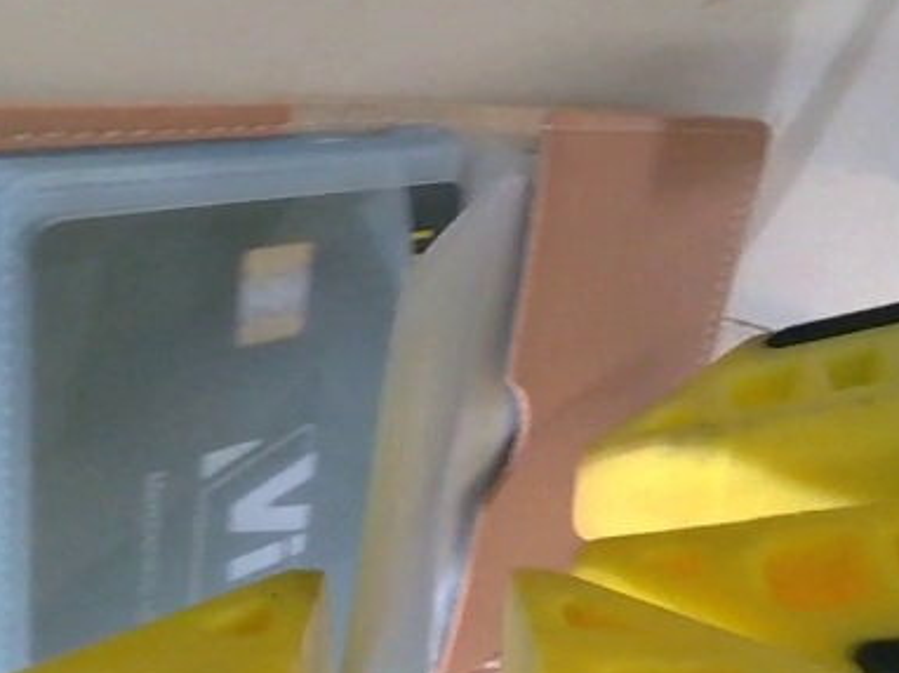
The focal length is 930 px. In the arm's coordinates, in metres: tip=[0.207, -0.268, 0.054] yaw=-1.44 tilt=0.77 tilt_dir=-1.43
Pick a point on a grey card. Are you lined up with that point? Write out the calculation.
Grey card: pixel (203, 415)
Where the gripper would land if lowered vertically: (267, 501)
Gap right in the picture ≈ -0.007 m
Gap up in the picture ≈ 0.016 m
Picture right, in the arm's axes = (cos(yaw), sin(yaw)) = (cos(-1.44), sin(-1.44)) = (0.130, -0.991)
Picture up, in the arm's axes = (-sin(yaw), cos(yaw)) = (0.991, 0.130)
Move = gap right × picture right + gap up × picture up = -0.007 × (0.130, -0.991) + 0.016 × (0.991, 0.130) = (0.015, 0.009) m
Goal = tip + move = (0.207, -0.268) + (0.015, 0.009) = (0.222, -0.259) m
Length of the move = √(0.015² + 0.009²) = 0.017 m
Lined up (within 0.02 m)? 0.017 < 0.02, so yes
